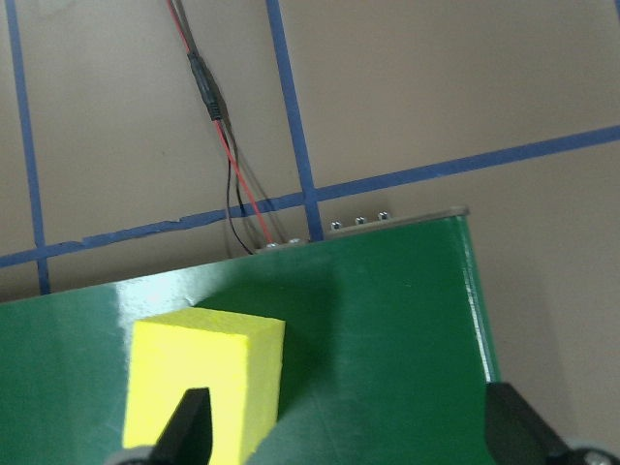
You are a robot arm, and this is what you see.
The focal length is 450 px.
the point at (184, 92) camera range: 0.361 m.
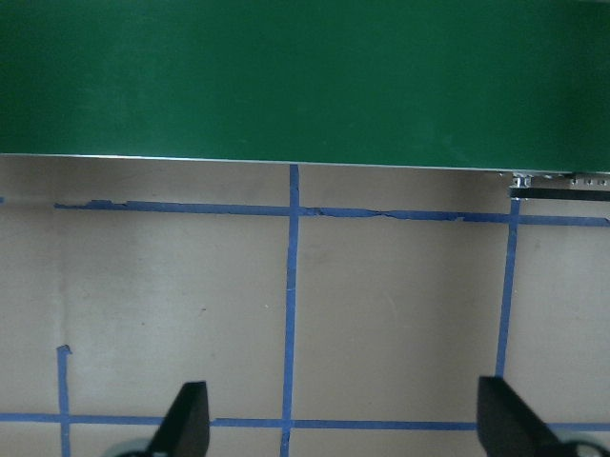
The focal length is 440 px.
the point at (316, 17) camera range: 0.377 m.
